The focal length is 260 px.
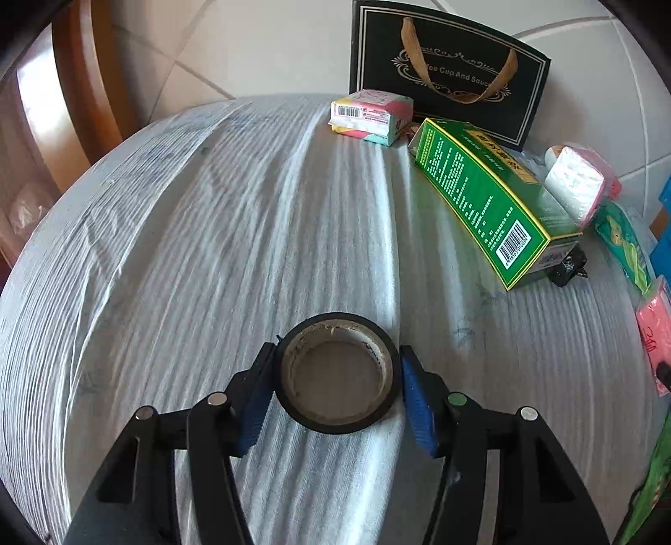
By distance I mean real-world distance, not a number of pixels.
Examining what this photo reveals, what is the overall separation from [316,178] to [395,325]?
13.9 centimetres

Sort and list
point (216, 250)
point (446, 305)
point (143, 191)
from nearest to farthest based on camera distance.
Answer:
point (446, 305) → point (216, 250) → point (143, 191)

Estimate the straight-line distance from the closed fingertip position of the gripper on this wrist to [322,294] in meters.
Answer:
0.030

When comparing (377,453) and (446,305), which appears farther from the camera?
(446,305)

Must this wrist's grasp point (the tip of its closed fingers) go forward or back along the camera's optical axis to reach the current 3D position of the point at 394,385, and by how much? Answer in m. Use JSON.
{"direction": "back", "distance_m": 0.029}

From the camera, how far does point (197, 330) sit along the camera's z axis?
127 millimetres

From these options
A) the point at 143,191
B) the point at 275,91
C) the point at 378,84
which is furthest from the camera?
the point at 275,91

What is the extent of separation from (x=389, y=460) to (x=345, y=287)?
9.3 centimetres

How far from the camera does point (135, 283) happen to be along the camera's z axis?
0.144m

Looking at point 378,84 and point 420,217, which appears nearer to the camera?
point 420,217

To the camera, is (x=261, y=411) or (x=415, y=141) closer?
(x=261, y=411)

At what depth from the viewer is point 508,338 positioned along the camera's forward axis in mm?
124

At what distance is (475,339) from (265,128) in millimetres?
315

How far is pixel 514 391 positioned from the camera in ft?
0.347

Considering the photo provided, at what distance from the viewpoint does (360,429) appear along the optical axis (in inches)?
3.68

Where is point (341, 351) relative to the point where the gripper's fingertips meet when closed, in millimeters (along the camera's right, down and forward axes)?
(4, -1, -11)

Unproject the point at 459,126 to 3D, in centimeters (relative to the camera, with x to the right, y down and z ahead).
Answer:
(11.0, -13.6, 17.5)

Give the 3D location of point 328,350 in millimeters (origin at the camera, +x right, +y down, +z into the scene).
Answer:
(-2, 33, 120)

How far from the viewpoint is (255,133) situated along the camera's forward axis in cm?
26.4

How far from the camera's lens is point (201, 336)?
0.412 feet

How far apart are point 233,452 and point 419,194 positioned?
206mm

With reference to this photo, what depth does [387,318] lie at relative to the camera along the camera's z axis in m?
0.131

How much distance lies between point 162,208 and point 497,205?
0.873ft

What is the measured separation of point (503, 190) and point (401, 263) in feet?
0.274

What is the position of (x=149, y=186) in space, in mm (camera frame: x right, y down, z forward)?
(-201, -104, 213)

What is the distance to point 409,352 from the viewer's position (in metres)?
0.108

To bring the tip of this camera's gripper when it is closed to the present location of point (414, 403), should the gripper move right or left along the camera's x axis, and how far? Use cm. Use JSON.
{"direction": "right", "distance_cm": 3.1}
